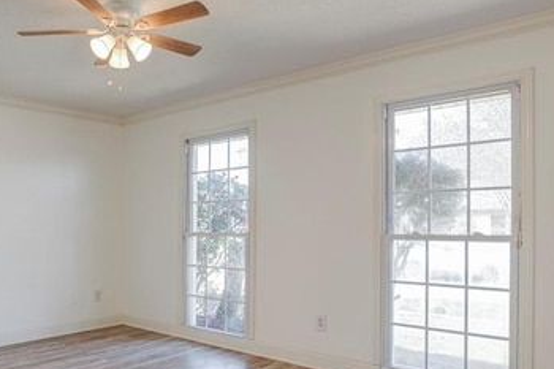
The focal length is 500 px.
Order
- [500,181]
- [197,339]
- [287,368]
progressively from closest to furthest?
[500,181] → [287,368] → [197,339]

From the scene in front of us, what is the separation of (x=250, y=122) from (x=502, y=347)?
2723mm

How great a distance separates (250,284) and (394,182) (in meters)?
1.62

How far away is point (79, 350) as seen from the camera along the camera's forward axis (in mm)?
4431

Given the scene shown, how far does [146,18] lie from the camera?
2.59 meters

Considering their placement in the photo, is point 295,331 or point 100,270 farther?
point 100,270

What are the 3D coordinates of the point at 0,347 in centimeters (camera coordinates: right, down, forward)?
(-268, 158, 446)

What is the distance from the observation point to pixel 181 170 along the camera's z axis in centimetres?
528

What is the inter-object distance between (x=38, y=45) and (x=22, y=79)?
962 mm

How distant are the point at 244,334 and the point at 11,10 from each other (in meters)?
3.28

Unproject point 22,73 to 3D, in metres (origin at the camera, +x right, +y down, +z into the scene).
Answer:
(-2.14, -0.93, 4.05)

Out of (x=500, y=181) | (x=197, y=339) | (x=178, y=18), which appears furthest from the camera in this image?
(x=197, y=339)

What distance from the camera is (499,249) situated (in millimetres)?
3452

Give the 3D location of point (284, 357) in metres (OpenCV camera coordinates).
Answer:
(0.05, 1.52, 4.32)

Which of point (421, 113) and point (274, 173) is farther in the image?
point (274, 173)

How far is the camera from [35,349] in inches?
175

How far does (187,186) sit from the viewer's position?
5.26 m

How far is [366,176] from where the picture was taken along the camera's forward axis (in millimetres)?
3983

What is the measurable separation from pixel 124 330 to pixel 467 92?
13.5 feet

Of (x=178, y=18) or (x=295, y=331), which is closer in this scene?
(x=178, y=18)

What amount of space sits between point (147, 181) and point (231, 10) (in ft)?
9.77

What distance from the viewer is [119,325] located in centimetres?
558

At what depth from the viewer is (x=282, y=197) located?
4.47m
